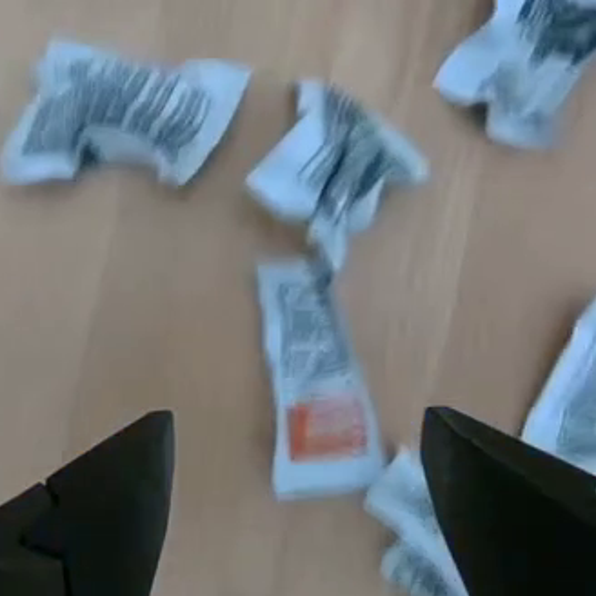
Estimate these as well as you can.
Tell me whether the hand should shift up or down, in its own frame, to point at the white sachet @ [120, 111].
Move up.
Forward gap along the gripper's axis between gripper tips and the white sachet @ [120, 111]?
Something like 2.1 in.
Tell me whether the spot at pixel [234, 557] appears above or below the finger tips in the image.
In the image, the spot at pixel [234, 557] is below the finger tips.
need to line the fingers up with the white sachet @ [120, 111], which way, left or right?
The white sachet @ [120, 111]? left.
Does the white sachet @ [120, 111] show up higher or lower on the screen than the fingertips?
In the photo, the white sachet @ [120, 111] appears higher than the fingertips.
